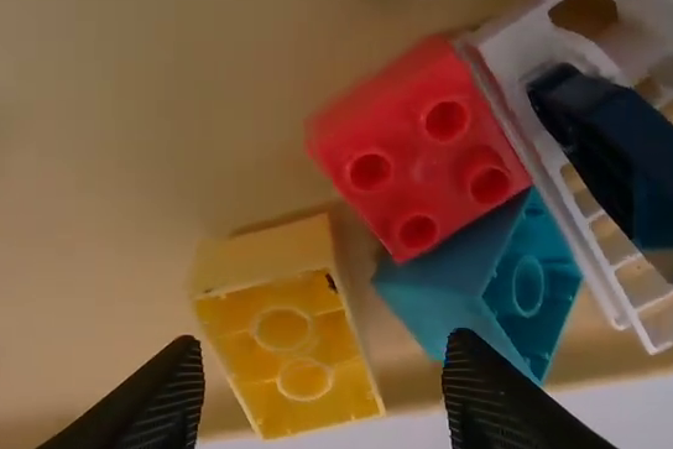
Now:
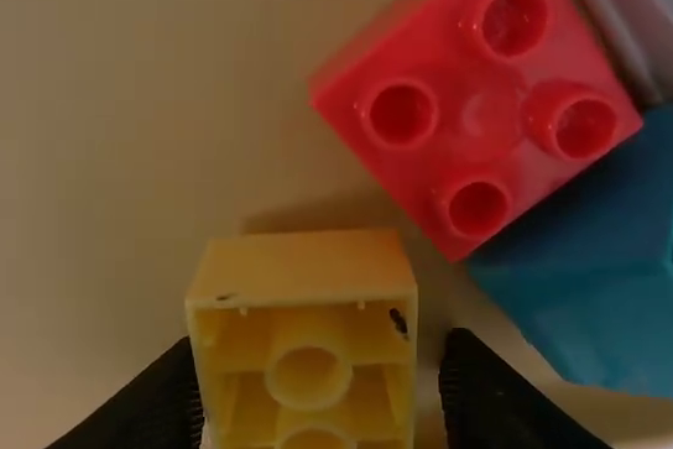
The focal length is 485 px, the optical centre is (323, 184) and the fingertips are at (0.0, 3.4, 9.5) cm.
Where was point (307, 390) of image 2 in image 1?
[287, 339]
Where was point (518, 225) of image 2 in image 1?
[442, 245]
